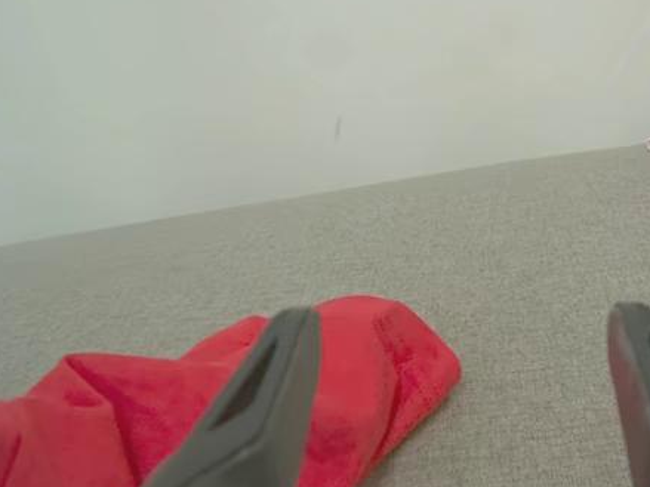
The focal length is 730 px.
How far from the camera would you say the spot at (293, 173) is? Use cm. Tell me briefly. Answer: Around 68.7 centimeters.
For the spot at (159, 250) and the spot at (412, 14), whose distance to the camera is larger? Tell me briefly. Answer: Farther: the spot at (412, 14)
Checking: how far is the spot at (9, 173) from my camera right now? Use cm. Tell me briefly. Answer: Around 74.2 centimeters.
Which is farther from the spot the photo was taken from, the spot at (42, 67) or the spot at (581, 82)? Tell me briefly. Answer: It would be the spot at (42, 67).
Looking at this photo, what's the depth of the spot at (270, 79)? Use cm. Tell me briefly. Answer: That's 65.7 centimeters.
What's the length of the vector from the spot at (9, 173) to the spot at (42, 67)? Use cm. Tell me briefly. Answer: approx 11.0 centimeters
